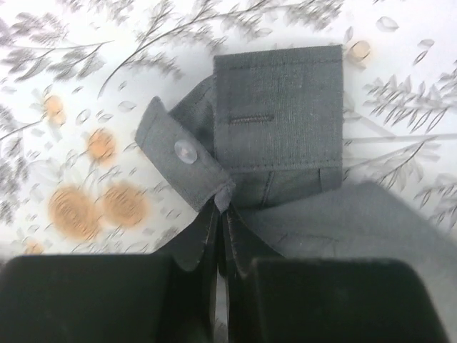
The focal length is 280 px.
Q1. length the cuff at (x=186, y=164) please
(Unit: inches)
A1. 2.4 in

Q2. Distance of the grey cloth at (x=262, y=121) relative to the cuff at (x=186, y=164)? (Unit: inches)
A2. 1.6 in

